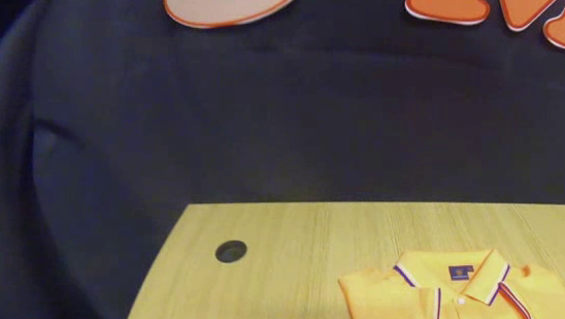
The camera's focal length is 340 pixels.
For this image, determine the depth of the point at (410, 250). A rough figure will do.
50 cm
Tell me if the point at (258, 94) is farther away than the point at (526, 299). (Y/N)
Y
How far is the point at (411, 69) from me, looking through this camera? A rough figure will do.
48 cm
Say whether the point at (508, 299) is located less than 80 cm from the camera that shot this. (Y/N)
Y
Could you estimate how far the point at (559, 208) is from the camera? A rough figure will do.
55 cm
